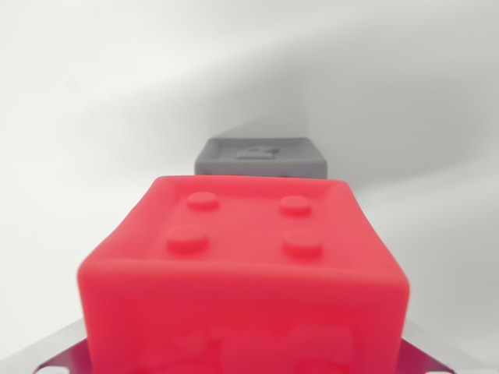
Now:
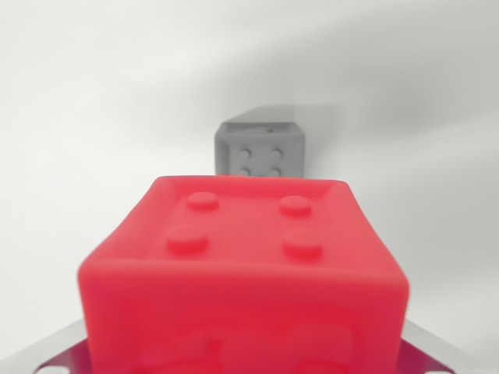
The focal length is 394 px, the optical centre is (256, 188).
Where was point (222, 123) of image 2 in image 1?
[209, 140]
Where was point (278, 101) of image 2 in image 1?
[286, 110]
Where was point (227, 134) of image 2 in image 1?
[210, 159]
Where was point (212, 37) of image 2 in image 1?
[194, 22]
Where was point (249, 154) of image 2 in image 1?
hidden
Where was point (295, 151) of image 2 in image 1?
hidden
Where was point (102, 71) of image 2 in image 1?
[44, 69]
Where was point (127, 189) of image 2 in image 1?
[84, 227]
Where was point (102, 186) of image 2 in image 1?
[51, 223]
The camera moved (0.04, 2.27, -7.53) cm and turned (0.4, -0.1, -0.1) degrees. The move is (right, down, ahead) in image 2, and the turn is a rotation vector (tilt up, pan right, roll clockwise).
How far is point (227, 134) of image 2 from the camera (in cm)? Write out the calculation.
Match in image 1: (210, 159)
Lens distortion: small
With the camera's turn undone = (210, 159) rotated by (-0.4, 0.1, 0.1) degrees = (211, 162)
Parallax in y = 162 - 134 = 28 px
Pixels from centre = 162 - 188 = -26 px
Depth = (focal length * move down - pixels from centre * move ahead) / parallax = (394 * 2.27 - (-26) * (-7.53)) / 28 = (894.38 - 195.78) / 28 = 698.6 / 28 = 24.9 cm
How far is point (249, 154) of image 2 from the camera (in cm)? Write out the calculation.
Match in image 1: hidden, so can't triangulate
Depth ≈ 24.2 cm
